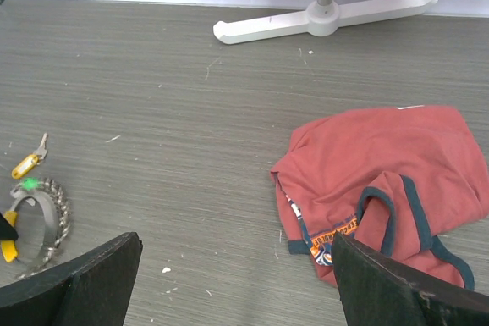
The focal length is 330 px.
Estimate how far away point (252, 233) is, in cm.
43.2
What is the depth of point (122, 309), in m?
0.13
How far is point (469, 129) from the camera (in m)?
0.43
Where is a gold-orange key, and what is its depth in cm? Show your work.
Location: (34, 159)
Opposite edges: (15, 178), (46, 143)
Apparent span = √((46 − 15)² + (178 − 143)²) = 47 px
Real span ≈ 7.3 cm
Distance = focal length × real span / apparent span = 330 × 7.3 / 47 = 51.3 cm
